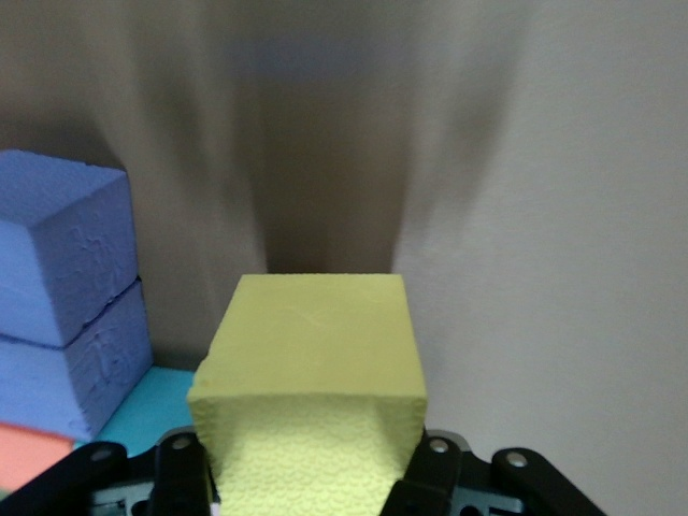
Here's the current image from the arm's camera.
(1) Tell me how far into the scene the spot at (67, 445) sits, measured from the camera. Measure in centimeters. Tell me briefly.
Solution: The camera depth at the spot at (67, 445) is 20.8 centimeters.
(2) Tell me how far into the scene the spot at (178, 206) sits, measured from the camera. Measure in centimeters. Tell me briefly.
Solution: The camera depth at the spot at (178, 206) is 19.7 centimeters.
(3) Tell me how far into the scene the spot at (297, 383) sits, measured from the camera. Measure in centimeters. Tell me briefly.
Solution: The camera depth at the spot at (297, 383) is 10.4 centimeters.
(4) Tell me how far into the scene the spot at (186, 162) sits, measured from the camera. Measure in centimeters. Tell me briefly.
Solution: The camera depth at the spot at (186, 162) is 18.6 centimeters.
